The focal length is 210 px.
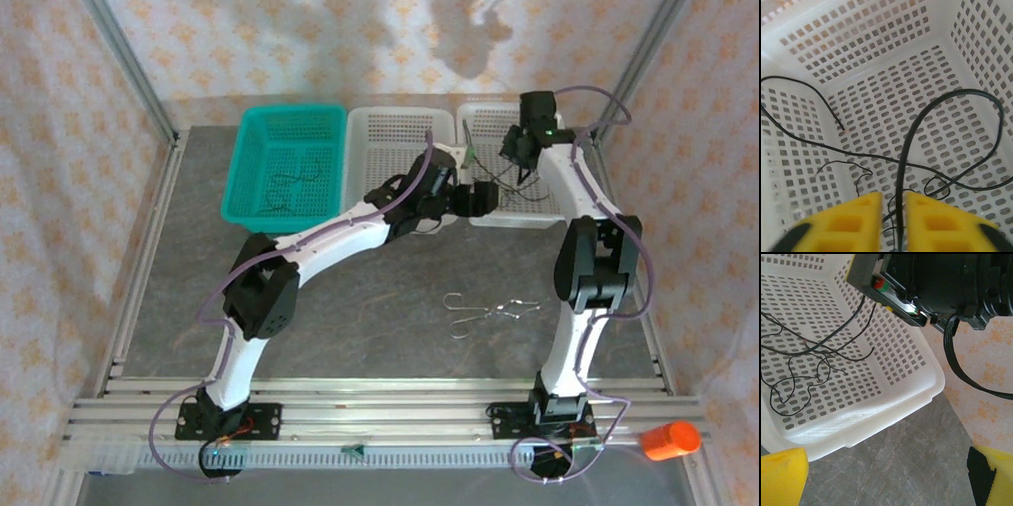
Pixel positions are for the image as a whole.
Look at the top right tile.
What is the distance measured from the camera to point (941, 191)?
22.6 centimetres

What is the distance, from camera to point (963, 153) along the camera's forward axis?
0.750 feet

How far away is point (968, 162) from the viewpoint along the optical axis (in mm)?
227

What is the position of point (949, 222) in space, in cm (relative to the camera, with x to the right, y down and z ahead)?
(2.2, 3.3, 7.0)

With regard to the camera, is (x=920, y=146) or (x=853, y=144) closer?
(x=920, y=146)

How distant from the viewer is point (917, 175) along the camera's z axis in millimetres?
237

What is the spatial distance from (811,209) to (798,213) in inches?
0.59

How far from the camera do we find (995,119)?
0.723 ft

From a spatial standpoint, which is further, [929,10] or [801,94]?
[801,94]

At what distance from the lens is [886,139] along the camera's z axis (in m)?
0.255

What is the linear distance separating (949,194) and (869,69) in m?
0.187

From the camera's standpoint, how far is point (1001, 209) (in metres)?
0.207

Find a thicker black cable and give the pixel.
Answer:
(930, 105)

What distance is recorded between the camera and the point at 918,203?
7.8 centimetres

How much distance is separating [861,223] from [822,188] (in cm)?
17.5

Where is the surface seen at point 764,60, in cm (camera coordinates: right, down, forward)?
(-13.0, -7.0, 22.1)

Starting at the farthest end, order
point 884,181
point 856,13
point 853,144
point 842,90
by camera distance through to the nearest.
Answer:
point 842,90 > point 853,144 > point 884,181 > point 856,13

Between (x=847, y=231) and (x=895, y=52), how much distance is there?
0.243 metres
